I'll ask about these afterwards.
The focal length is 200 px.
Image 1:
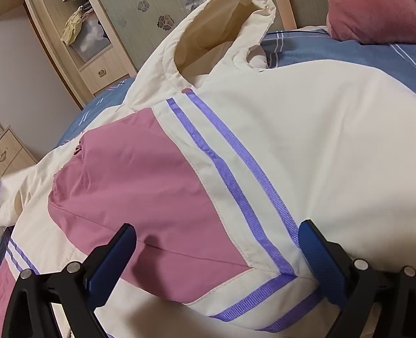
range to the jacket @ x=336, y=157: 10.4 centimetres.
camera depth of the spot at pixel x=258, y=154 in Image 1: 13.0 centimetres.
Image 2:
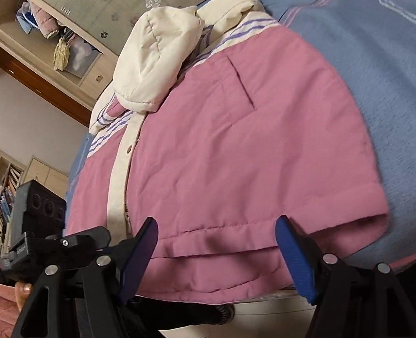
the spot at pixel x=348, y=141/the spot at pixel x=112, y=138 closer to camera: The spot at pixel x=348, y=141.
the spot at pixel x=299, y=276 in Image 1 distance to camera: 8.3 centimetres.
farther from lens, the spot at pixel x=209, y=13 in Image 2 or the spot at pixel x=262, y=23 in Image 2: The spot at pixel x=209, y=13 in Image 2.
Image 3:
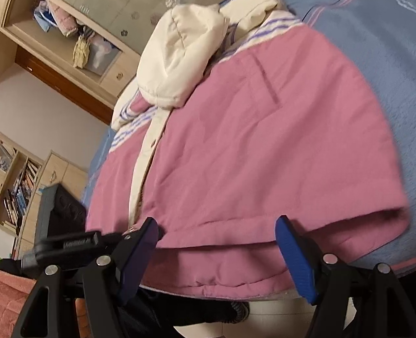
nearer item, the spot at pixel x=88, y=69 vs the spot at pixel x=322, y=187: The spot at pixel x=322, y=187.
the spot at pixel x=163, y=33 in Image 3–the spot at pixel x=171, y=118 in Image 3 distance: 19.3 centimetres.
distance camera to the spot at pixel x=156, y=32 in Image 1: 72.7 centimetres.
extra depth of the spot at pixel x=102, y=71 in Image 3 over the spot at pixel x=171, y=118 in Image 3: 97.0 centimetres.
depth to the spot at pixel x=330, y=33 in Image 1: 35.7 centimetres.
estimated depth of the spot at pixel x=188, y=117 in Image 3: 27.5 centimetres.
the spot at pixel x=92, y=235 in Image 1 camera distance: 14.1 centimetres.
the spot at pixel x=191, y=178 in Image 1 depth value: 13.5 centimetres.
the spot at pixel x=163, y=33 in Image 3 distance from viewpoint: 33.7 centimetres.
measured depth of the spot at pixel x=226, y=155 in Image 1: 13.6 centimetres.
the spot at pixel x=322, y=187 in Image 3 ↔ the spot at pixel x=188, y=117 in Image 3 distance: 20.8 centimetres.
